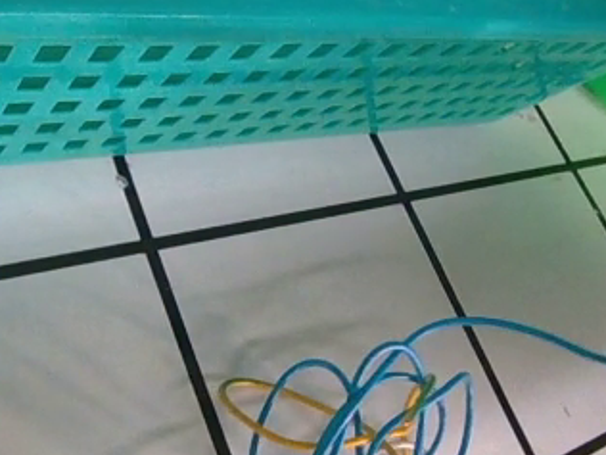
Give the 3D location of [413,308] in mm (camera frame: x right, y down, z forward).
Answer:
(36, 26, 251)

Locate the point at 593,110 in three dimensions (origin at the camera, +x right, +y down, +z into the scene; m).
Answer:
(0.135, -0.055, 0.360)

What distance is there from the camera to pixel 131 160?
0.732 feet

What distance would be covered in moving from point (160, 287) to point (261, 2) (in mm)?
108

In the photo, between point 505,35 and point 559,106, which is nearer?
point 505,35

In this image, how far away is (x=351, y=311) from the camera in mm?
238

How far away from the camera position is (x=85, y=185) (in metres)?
0.212

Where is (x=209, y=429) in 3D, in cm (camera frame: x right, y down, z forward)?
(-2.4, 5.2, 19.8)

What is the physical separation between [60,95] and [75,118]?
0.018 metres

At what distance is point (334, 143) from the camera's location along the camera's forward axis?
267mm

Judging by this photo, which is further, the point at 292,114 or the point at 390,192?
the point at 390,192

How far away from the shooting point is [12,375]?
0.588 feet

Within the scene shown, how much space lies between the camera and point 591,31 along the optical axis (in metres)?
0.173

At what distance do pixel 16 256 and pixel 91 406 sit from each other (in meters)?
0.043

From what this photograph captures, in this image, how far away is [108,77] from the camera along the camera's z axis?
15.5 cm

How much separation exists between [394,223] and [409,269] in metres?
0.017

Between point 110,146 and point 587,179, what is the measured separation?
216mm

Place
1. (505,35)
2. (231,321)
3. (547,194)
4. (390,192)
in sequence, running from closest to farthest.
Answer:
(505,35), (231,321), (390,192), (547,194)

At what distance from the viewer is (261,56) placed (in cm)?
16.7

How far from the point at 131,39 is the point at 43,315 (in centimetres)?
10.1

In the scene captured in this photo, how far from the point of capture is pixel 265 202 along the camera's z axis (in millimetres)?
241

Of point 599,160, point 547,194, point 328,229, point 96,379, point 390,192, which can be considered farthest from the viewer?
point 599,160

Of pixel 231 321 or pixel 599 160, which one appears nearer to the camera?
pixel 231 321
